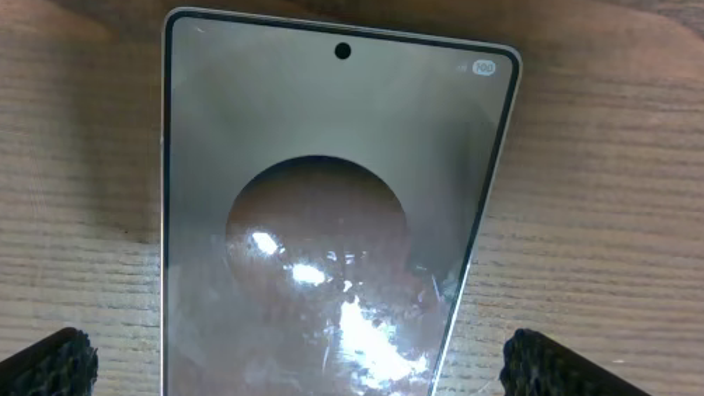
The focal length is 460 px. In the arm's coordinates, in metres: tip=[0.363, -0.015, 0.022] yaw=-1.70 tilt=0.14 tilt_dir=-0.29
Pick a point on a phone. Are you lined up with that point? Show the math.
Phone: at (337, 120)
Spot straight below the gripper: (296, 295)
Gap right in the image ≈ 0.008 m
Gap up in the image ≈ 0.046 m
Image right, in the arm's axes = (cos(yaw), sin(yaw)) = (cos(-1.70), sin(-1.70)) = (-0.129, -0.992)
Image up, in the arm's axes = (-sin(yaw), cos(yaw)) = (0.992, -0.129)
Move = gap right × image right + gap up × image up = 0.008 × (-0.129, -0.992) + 0.046 × (0.992, -0.129) = (0.045, -0.014) m
Target = tip + move = (0.363, -0.015) + (0.045, -0.014) = (0.408, -0.029) m
Length of the move = √(0.045² + (-0.014)²) = 0.047 m
Lined up (within 0.02 m)? 0.047 ≥ 0.02, so no
